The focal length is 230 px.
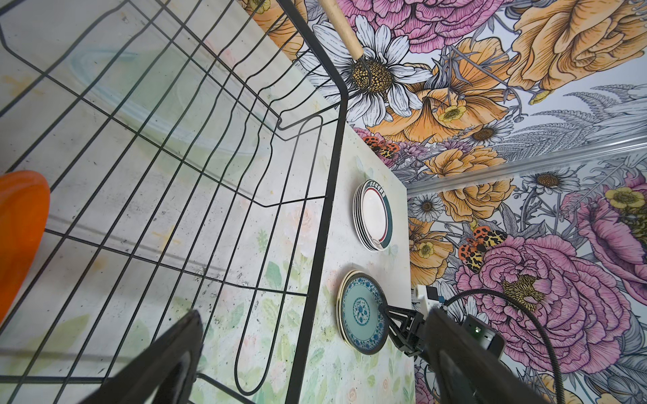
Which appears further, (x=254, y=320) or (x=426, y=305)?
(x=426, y=305)

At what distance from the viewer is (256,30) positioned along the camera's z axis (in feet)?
1.52

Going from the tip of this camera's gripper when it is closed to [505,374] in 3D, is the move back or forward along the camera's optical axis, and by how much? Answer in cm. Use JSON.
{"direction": "back", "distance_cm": 3.0}

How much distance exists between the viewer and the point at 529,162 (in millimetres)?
746

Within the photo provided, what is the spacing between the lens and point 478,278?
0.75 m

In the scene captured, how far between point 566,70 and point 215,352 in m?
0.83

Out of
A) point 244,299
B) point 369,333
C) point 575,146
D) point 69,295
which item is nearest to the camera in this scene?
point 69,295

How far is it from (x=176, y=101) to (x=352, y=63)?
1.263 ft

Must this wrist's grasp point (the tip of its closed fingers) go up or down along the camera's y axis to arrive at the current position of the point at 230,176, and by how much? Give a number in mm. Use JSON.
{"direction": "up", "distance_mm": 77}

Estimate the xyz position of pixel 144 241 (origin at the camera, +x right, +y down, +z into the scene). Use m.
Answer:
(-0.195, 0.050, 0.258)

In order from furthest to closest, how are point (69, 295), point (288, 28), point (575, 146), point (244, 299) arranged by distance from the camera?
point (575, 146) > point (288, 28) > point (244, 299) > point (69, 295)

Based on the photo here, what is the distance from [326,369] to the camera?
0.43 m

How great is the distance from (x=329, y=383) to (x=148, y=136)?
494 millimetres

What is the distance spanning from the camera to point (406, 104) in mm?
609

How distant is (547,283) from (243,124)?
893mm

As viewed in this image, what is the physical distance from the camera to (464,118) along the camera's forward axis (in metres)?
0.63

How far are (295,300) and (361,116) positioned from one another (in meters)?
0.50

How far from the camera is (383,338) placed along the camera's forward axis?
545 mm

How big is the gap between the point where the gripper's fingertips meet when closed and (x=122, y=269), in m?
0.25

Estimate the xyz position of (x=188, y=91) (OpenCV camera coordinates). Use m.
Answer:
(-0.182, -0.139, 0.327)

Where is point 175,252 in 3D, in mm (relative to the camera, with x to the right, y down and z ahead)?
(-172, 66, 280)

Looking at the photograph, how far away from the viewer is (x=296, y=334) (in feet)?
1.31

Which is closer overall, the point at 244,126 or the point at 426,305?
the point at 244,126

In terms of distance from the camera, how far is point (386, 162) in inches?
33.71

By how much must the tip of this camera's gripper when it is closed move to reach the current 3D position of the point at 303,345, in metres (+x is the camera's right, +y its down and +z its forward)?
(-0.011, 0.082, 0.119)

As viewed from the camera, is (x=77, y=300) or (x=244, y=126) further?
(x=244, y=126)

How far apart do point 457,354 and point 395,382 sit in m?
0.70
